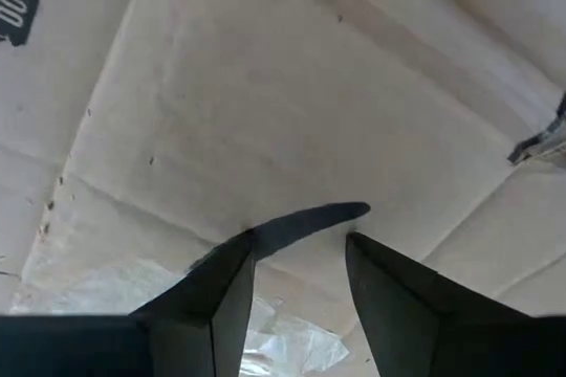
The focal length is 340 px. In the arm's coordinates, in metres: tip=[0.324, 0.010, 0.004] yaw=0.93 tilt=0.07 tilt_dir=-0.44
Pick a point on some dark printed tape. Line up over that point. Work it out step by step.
Dark printed tape: pixel (8, 17)
Spot straight below the gripper: (303, 245)
Error right in the picture: about -0.073 m
Error up in the picture: about 0.068 m
Picture right, in the arm's axes = (cos(yaw), sin(yaw)) = (cos(0.93), sin(0.93)) = (0.598, 0.802)
Picture up, in the arm's axes = (-sin(yaw), cos(yaw)) = (-0.802, 0.598)
Move = error right * picture right + error up * picture up = -0.073 * (0.598, 0.802) + 0.068 * (-0.802, 0.598) = (-0.098, -0.018) m
Goal = tip + move = (0.324, 0.010) + (-0.098, -0.018) = (0.226, -0.008) m
Distance to move = sqrt((-0.098)^2 + (-0.018)^2) = 0.100 m
Lined up already (within 0.02 m)? 0.100 >= 0.02, so no
